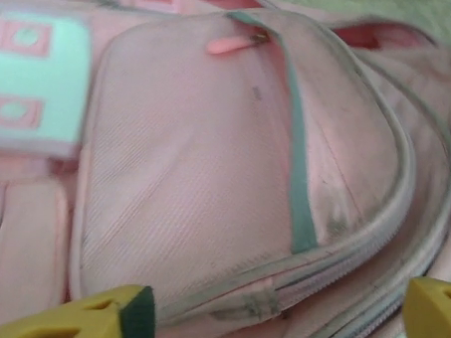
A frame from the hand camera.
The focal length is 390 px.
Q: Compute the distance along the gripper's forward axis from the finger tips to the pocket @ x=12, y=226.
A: The pocket @ x=12, y=226: 0.076 metres.
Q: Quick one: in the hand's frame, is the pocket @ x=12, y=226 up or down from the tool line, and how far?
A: Go 0.036 metres down.
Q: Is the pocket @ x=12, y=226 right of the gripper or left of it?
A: Left.
